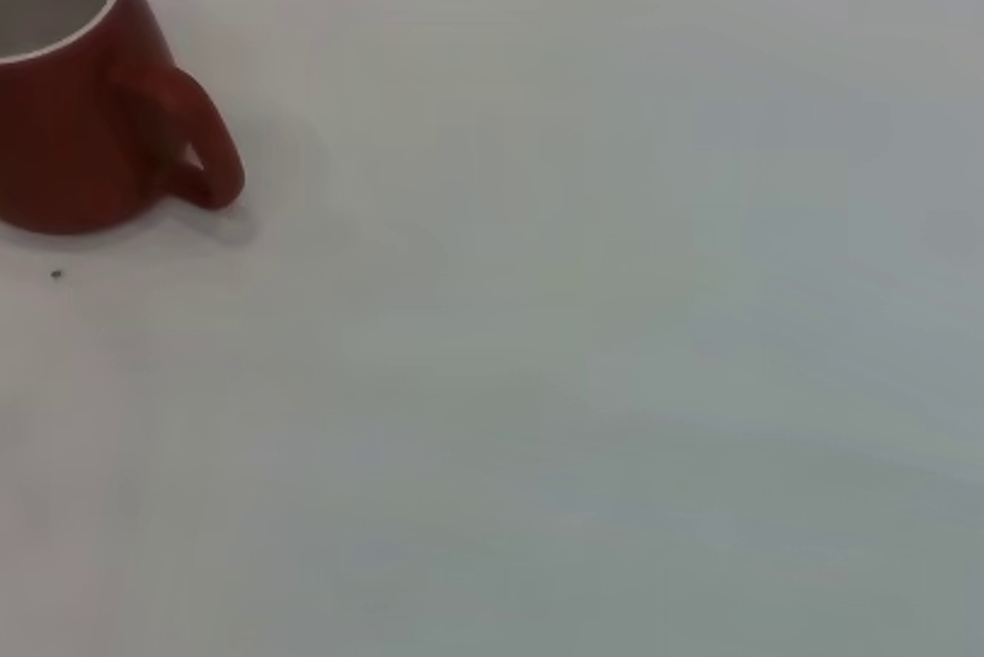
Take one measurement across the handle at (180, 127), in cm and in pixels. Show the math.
Physical size ≈ 5.9 cm
Opposite edges: (151, 67), (221, 208)
Size in pixels = √((221 - 151)² + (208 - 67)²) = 157 px
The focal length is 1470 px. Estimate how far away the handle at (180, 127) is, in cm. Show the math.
Distance = focal length × physical size / size in pixels = 1470 × 5.9 / 157 = 55.2 cm
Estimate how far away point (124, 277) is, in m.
0.576
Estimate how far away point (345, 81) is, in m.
0.630
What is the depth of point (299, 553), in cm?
52.3
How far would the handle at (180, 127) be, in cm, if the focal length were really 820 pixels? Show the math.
Distance = focal length × physical size / size in pixels = 820 × 5.9 / 157 = 30.8 cm
